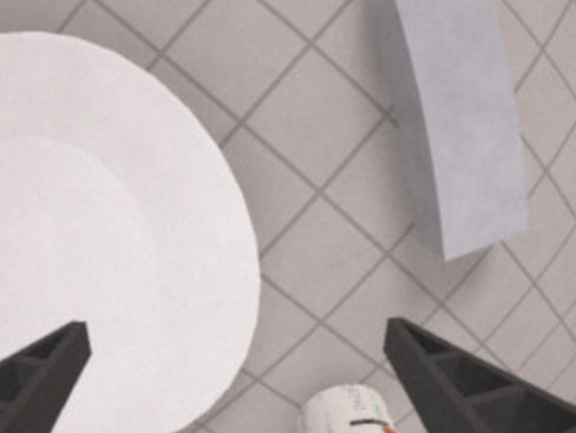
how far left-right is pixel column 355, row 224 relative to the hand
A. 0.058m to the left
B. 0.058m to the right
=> B. 0.058m to the right
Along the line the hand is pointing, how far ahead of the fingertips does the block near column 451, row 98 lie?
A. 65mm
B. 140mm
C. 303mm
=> A. 65mm
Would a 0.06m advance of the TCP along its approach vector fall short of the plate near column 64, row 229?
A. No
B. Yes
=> B. Yes
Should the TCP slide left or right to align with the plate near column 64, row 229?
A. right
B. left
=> B. left
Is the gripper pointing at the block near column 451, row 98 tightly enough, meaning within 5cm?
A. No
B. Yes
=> A. No
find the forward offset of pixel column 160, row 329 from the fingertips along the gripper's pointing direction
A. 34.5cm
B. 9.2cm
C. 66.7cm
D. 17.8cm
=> B. 9.2cm
